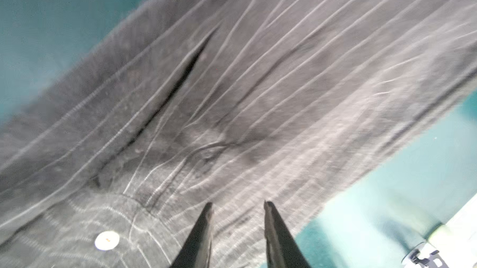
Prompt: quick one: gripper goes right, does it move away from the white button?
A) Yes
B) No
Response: A)

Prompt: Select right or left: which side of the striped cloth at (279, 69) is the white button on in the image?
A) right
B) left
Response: B)

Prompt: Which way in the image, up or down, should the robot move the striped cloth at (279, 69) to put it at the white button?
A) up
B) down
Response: B)

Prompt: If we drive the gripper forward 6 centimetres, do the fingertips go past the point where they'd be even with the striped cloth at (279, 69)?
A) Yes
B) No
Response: A)

